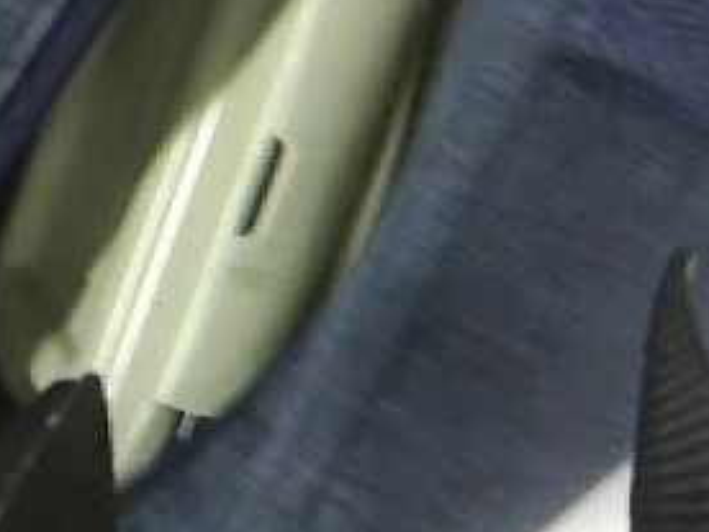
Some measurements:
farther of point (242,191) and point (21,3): point (242,191)
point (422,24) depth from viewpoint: 20.3cm
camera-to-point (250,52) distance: 20.4cm
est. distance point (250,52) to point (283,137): 1.5cm
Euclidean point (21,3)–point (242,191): 4.8cm
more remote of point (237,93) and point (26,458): point (237,93)
